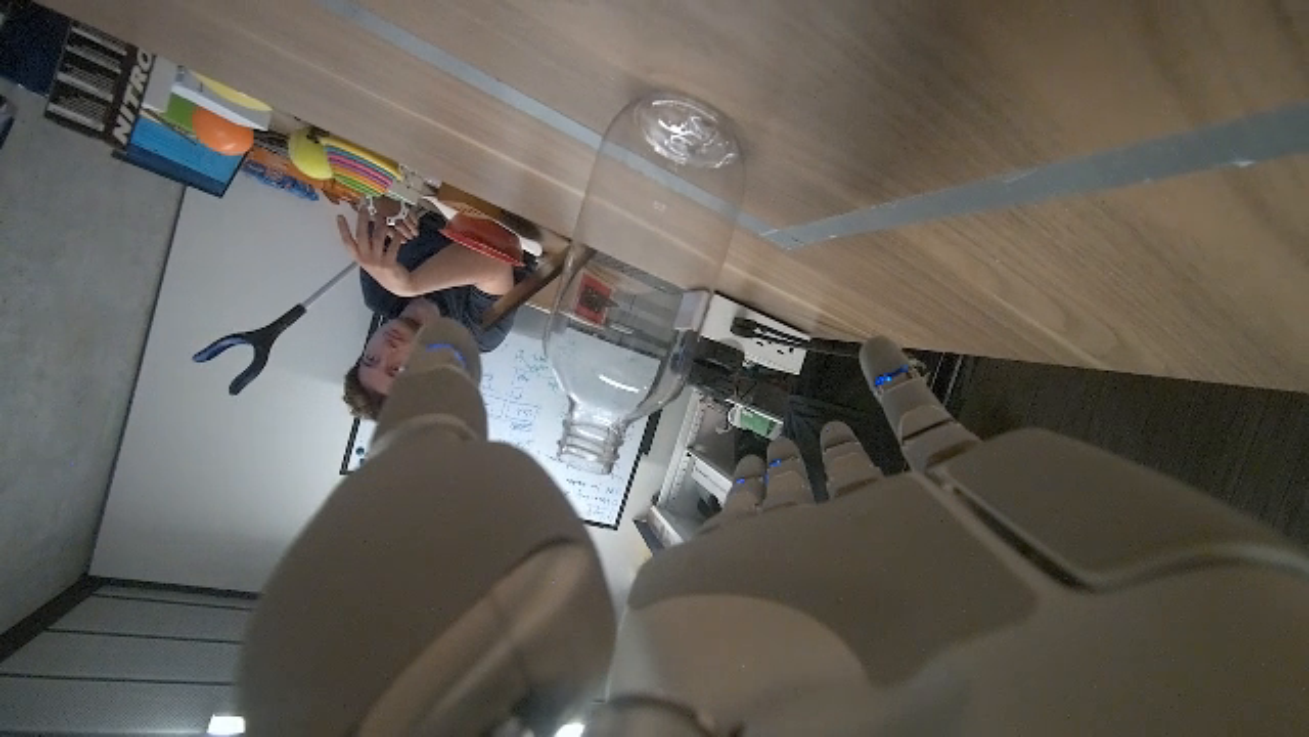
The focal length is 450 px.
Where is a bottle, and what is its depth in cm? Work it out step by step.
Pixel: (657, 222)
Opposite edges: (566, 262), (707, 305)
Apparent size = sqrt((707 - 566)^2 + (305 - 262)^2) = 147 px
Actual size ≈ 5.9 cm
Distance = focal length * actual size / apparent size = 450 * 5.9 / 147 = 18.1 cm
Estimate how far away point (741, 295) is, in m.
0.468
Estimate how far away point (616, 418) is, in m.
0.183
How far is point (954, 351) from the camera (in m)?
0.374
